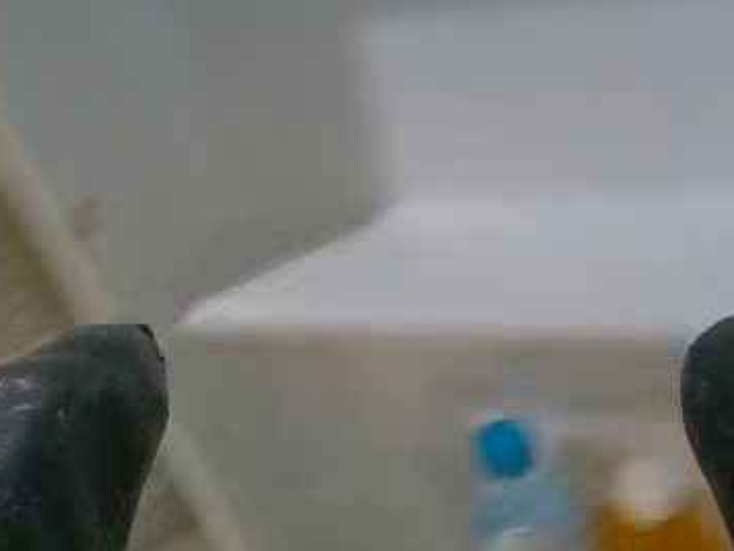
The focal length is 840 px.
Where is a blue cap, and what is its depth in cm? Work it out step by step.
Location: (502, 442)
Edges: (473, 448), (532, 448)
Apparent span = 532 − 473 = 59 px
True span ≈ 3.0 cm
Depth = focal length × true span / apparent span = 840 × 3.0 / 59 = 42.7 cm
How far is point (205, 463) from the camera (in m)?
0.400
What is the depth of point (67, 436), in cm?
7.4
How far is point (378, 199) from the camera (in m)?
0.352
